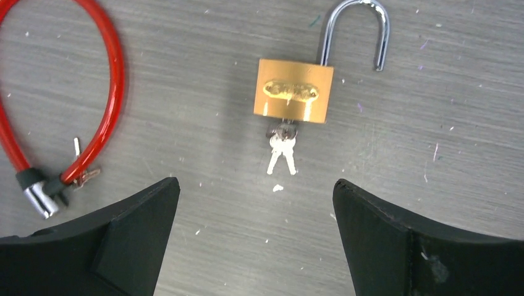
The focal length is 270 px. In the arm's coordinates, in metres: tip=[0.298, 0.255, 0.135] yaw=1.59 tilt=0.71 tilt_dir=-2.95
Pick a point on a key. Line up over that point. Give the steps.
Key: at (282, 145)
Where the gripper would land: (273, 148)
Gap right in the image ≈ 0.009 m
Gap up in the image ≈ 0.004 m
Image right, in the arm's axes = (cos(yaw), sin(yaw)) = (cos(1.59), sin(1.59)) = (-0.019, 1.000)
Image up, in the arm's axes = (-sin(yaw), cos(yaw)) = (-1.000, -0.019)
Move = gap right · image right + gap up · image up = 0.009 · (-0.019, 1.000) + 0.004 · (-1.000, -0.019) = (-0.004, 0.009) m
Target = tip + move = (0.298, 0.255) + (-0.004, 0.009) = (0.294, 0.264) m
Length of the move = √((-0.004)² + 0.009²) = 0.010 m
Already lined up (within 0.02 m)? 0.010 < 0.02, so yes
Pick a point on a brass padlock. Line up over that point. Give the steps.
Brass padlock: at (293, 82)
Where the gripper would land: (273, 148)
Gap right in the image ≈ 0.019 m
Gap up in the image ≈ 0.063 m
Image right, in the arm's axes = (cos(yaw), sin(yaw)) = (cos(1.59), sin(1.59)) = (-0.019, 1.000)
Image up, in the arm's axes = (-sin(yaw), cos(yaw)) = (-1.000, -0.019)
Move = gap right · image right + gap up · image up = 0.019 · (-0.019, 1.000) + 0.063 · (-1.000, -0.019) = (-0.063, 0.018) m
Target = tip + move = (0.298, 0.255) + (-0.063, 0.018) = (0.235, 0.273) m
Length of the move = √((-0.063)² + 0.018²) = 0.066 m
Already lined up (within 0.02 m)? 0.066 ≥ 0.02, so no
